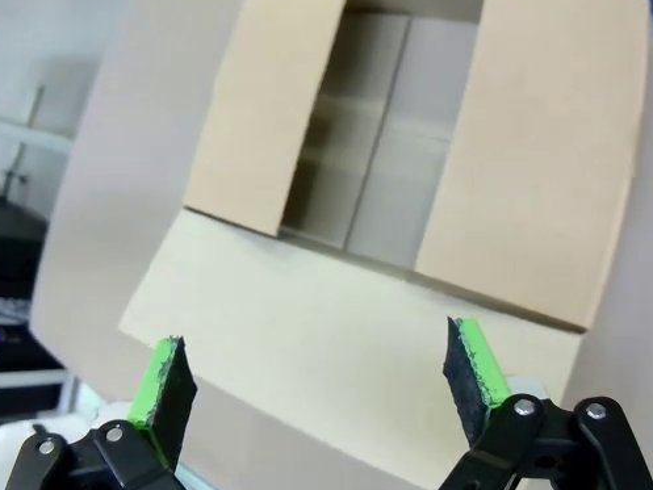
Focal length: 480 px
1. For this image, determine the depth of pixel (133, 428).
approx. 0.096 meters
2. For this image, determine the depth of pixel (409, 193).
approx. 0.433 meters
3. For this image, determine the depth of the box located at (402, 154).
approx. 0.438 meters
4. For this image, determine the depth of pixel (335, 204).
approx. 0.459 meters
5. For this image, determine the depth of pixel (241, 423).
approx. 0.489 meters
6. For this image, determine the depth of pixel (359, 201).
approx. 0.450 meters
